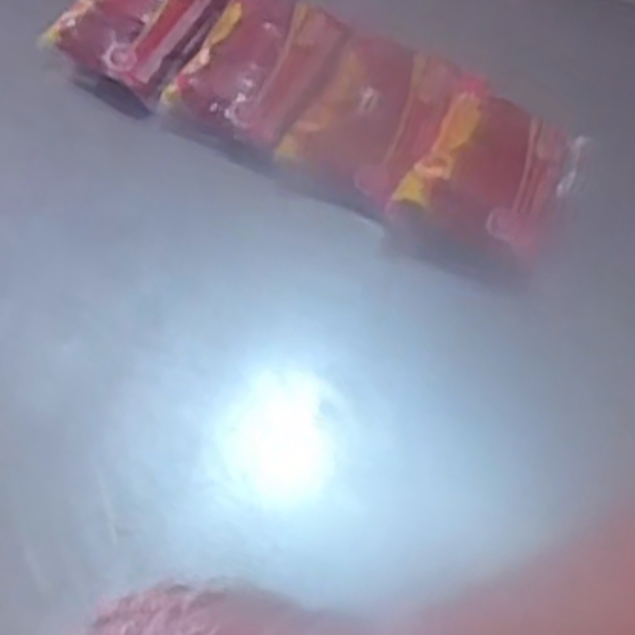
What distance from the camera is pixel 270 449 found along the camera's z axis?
70.6 centimetres

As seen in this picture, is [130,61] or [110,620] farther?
[130,61]

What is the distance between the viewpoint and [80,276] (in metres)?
0.762

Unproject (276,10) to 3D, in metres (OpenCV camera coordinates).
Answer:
(-0.031, -0.226, 0.836)

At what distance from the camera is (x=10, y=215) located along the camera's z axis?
78.3 cm

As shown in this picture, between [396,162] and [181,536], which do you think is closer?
[181,536]

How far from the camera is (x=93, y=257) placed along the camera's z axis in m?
0.769

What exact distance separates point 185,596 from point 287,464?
12.9cm

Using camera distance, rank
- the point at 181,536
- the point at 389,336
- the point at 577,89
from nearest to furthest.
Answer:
the point at 181,536
the point at 389,336
the point at 577,89

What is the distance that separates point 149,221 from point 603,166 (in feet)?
1.547

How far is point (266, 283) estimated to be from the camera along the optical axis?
30.08 inches

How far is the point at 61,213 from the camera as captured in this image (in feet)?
2.574

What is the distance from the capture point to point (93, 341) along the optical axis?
0.741 meters

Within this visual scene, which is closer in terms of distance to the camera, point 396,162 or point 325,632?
point 325,632

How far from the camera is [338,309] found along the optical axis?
2.476 feet

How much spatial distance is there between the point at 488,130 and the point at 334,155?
0.107 metres

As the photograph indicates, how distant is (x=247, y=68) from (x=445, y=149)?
156mm

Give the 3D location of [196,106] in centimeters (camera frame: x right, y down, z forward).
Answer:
(-8.8, -15.4, 82.2)

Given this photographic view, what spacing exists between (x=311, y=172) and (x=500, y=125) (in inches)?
5.28

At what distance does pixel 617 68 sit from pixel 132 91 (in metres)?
0.415

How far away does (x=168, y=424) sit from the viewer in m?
0.711

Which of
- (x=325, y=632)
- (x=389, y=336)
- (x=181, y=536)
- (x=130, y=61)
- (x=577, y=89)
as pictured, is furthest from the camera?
(x=577, y=89)

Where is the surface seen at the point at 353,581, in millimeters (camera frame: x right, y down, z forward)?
(21, 154, 659)
